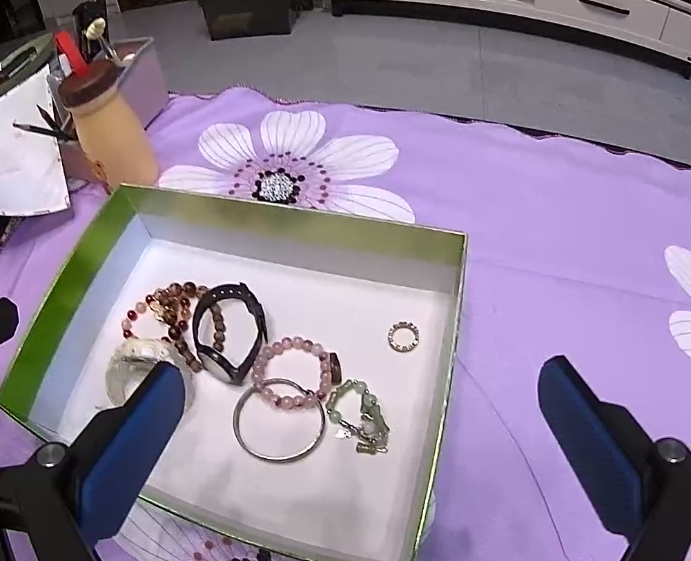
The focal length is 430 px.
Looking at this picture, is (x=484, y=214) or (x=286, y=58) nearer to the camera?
(x=484, y=214)

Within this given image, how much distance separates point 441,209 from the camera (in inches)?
14.61

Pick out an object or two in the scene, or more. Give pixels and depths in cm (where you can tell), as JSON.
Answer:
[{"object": "black watch", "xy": [226, 332], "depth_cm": 31.3}, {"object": "green-rimmed box", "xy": [443, 401]}, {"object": "silver bangle", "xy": [277, 421]}, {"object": "pink bead bracelet", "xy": [295, 370]}, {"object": "small ring", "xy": [405, 337]}]

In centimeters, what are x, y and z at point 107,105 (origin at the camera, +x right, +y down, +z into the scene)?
(-22.3, -15.6, 32.3)

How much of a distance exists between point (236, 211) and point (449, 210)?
18.8 centimetres

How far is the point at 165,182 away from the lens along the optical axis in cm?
41.2

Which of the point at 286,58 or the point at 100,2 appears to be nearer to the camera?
the point at 100,2

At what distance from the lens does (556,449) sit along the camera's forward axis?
0.815 ft

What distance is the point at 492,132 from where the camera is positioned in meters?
0.429

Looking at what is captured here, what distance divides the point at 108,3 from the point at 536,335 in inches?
113.81

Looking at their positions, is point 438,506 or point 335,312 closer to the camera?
point 438,506

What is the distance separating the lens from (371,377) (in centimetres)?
28.8

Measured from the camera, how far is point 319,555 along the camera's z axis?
204 millimetres

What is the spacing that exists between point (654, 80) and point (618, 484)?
1.967 metres

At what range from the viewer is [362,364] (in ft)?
0.965

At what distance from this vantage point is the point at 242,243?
330 mm

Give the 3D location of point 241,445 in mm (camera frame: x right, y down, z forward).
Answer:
(-69, 110, 261)
